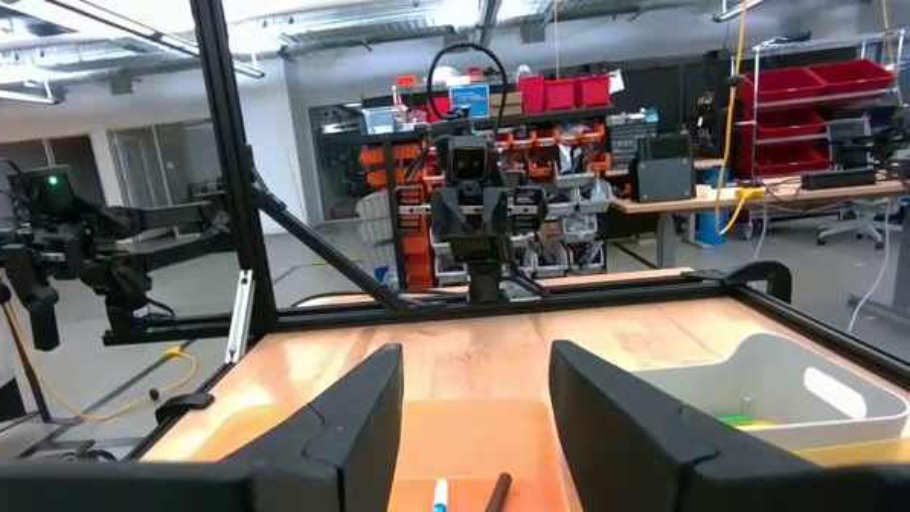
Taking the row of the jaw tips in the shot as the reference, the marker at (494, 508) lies below it.
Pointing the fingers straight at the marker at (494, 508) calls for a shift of 38 mm to the right and 218 mm down.
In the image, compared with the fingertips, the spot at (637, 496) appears lower.
